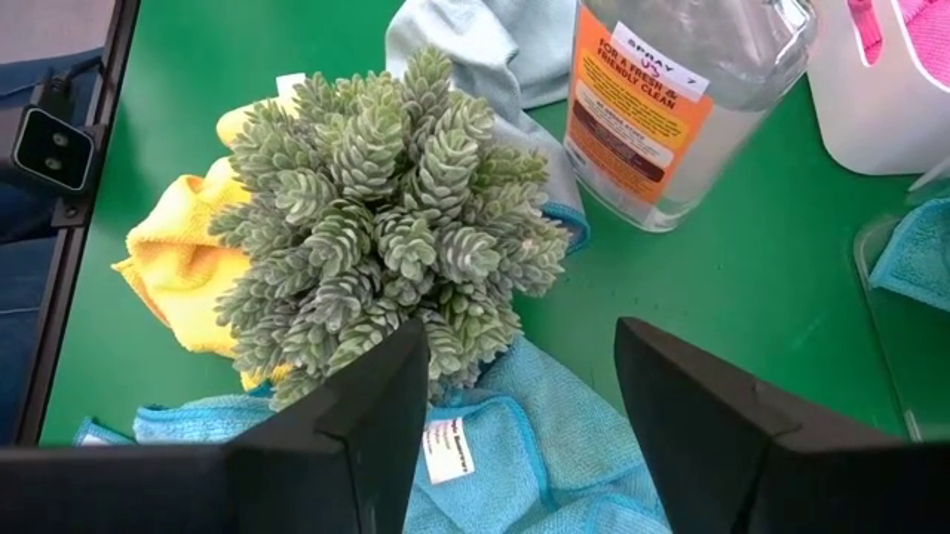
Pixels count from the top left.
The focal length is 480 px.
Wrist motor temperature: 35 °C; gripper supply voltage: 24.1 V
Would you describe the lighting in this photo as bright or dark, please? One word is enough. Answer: Bright
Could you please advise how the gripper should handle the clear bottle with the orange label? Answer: Grip it firmly but gently around its body and keep it upright, as it may contain liquid.
How far forward until the jaws are level with the spiky ball at pixel (386, 223) (cm)? A rough figure will do. Answer: 6
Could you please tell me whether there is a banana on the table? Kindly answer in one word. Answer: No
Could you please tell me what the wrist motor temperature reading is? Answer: The wrist motor temperature reads 35 °C.
Lateral offset, tool tip to the spiky ball at pixel (386, 223) (cm)? A rough figure will do. Answer: 4 to the left
vertical gripper-frame offset to the spiky ball at pixel (386, 223) (cm)? A rough figure will do. Answer: 1 up
